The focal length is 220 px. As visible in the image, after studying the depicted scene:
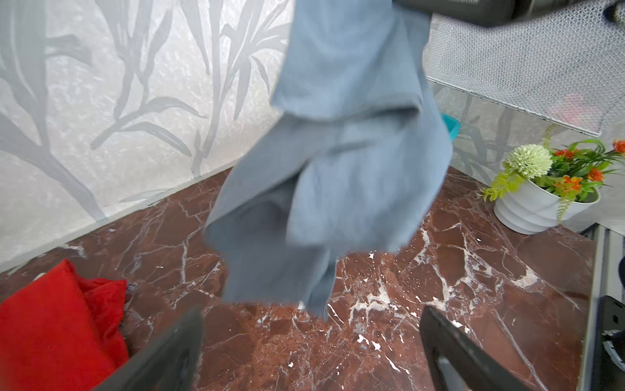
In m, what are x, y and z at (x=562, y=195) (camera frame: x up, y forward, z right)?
(-0.001, 0.393, 0.452)

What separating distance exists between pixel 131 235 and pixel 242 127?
13.35 inches

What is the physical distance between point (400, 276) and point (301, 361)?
0.216 metres

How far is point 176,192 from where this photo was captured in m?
0.528

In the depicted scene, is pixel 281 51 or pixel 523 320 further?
pixel 281 51

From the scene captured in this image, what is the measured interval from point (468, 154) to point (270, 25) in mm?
638

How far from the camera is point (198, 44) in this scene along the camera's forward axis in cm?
43.2

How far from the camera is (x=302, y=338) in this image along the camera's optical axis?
12.81 inches

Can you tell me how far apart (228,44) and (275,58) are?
0.129 metres

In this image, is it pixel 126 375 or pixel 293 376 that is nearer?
pixel 126 375

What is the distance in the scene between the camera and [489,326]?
0.352m

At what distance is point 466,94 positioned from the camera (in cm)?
59.9

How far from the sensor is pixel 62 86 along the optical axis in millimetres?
338

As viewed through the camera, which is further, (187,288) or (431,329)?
(187,288)

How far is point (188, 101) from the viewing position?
0.472 meters

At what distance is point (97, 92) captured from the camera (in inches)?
14.46

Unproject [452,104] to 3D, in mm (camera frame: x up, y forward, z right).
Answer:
(242, 632, 407)
